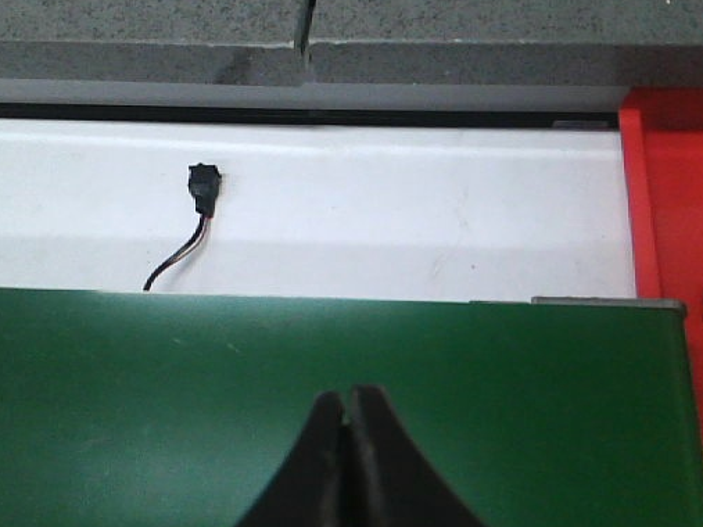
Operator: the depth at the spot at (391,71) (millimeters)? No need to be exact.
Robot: 456
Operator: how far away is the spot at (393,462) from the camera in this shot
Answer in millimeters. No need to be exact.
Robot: 87
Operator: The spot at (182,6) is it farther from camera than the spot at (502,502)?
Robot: Yes
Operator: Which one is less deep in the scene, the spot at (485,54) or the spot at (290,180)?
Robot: spot at (485,54)
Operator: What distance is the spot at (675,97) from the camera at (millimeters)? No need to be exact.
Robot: 458
